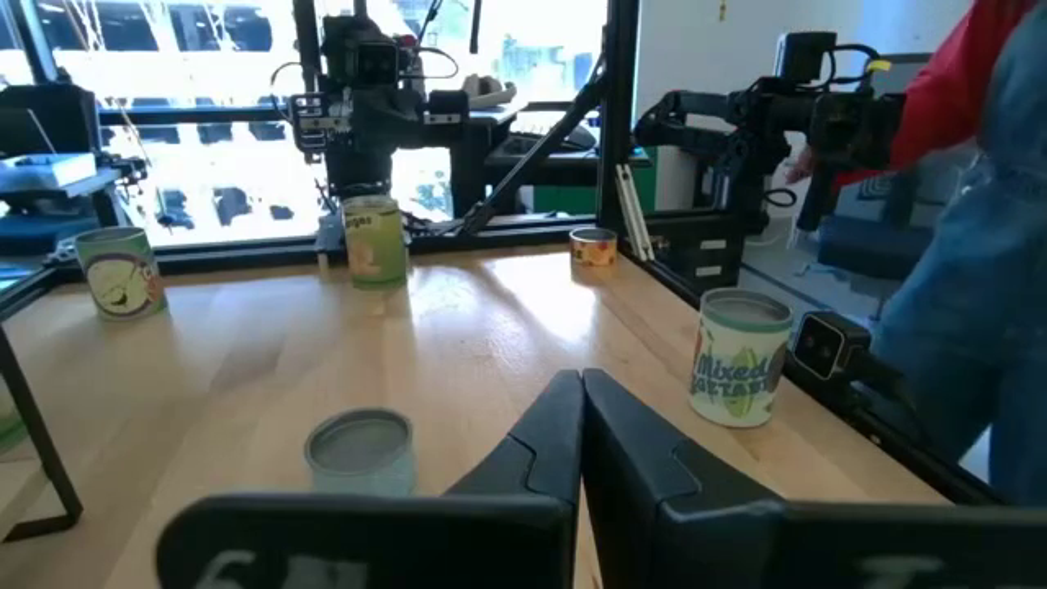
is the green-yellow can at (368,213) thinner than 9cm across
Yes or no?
yes
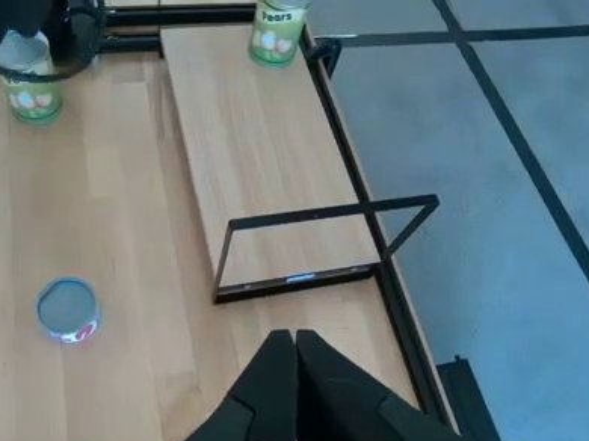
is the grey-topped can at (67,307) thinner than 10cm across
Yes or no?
yes
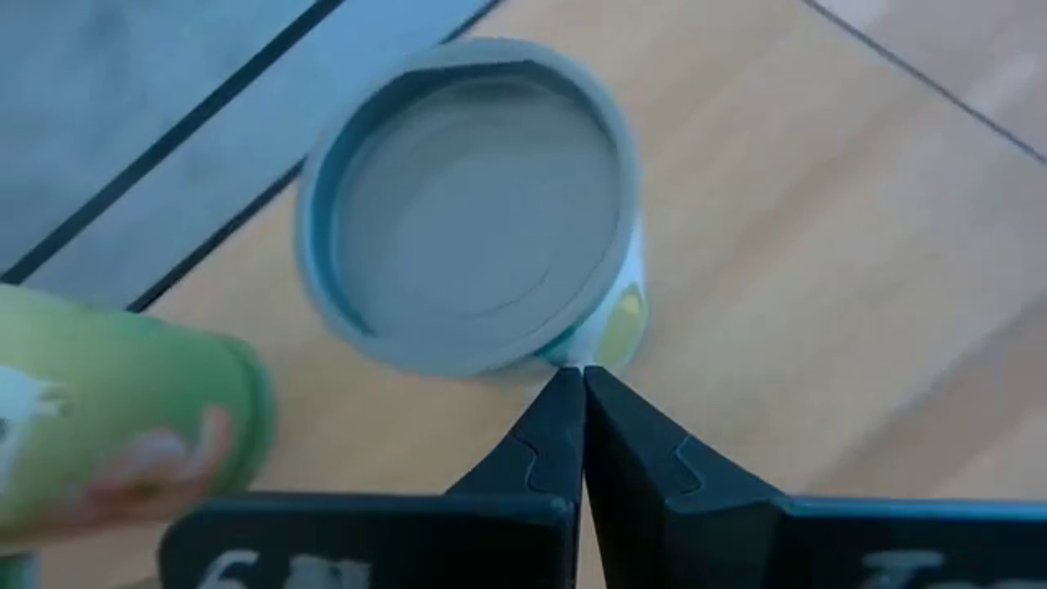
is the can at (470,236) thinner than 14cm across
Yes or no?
yes
